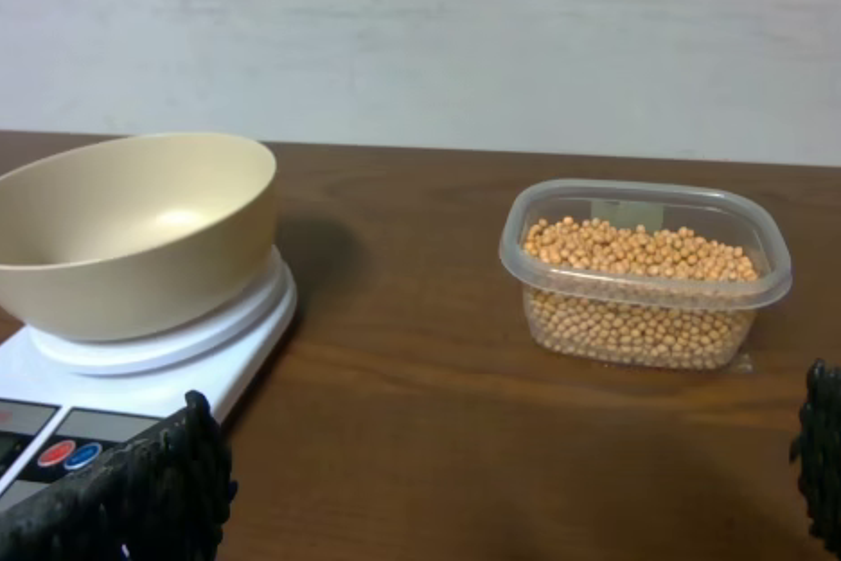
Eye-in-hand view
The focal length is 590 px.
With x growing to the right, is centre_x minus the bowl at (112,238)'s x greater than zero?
Yes.

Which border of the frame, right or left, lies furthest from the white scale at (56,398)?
Right.

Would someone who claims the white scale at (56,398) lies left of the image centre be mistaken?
No.

